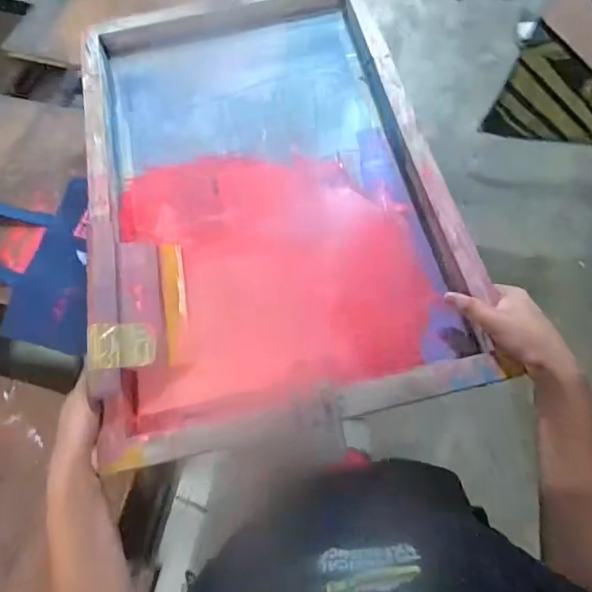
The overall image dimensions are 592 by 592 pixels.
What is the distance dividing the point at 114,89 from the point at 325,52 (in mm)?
343

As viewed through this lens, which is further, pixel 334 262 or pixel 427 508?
pixel 334 262

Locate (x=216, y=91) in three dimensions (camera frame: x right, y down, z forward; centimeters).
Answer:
(-12.6, -32.9, 71.0)

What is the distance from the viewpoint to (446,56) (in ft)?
7.322

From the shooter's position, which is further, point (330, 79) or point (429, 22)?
point (429, 22)

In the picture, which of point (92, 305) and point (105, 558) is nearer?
point (105, 558)

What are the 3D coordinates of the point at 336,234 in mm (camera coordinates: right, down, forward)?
(52, -83, 597)

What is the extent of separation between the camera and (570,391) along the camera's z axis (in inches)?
18.39

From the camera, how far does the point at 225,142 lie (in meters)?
0.662

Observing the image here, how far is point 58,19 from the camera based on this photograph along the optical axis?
973 mm

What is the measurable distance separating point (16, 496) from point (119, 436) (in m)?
0.286

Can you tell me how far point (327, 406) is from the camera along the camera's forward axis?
1.634 ft

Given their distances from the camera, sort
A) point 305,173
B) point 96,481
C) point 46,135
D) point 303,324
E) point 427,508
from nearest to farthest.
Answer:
point 427,508 → point 96,481 → point 303,324 → point 305,173 → point 46,135

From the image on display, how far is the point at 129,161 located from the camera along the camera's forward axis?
0.655m

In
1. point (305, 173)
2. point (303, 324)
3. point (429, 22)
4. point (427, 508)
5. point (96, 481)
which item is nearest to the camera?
point (427, 508)

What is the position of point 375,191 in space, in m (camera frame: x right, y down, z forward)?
(0.105, -0.142, 0.610)

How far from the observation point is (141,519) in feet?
2.206

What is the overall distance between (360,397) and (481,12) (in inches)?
94.32

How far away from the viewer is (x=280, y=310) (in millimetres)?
574

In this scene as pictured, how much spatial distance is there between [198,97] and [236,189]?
0.202 m

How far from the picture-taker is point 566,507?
473 mm

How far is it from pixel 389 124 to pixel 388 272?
227mm

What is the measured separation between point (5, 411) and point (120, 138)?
1.425ft
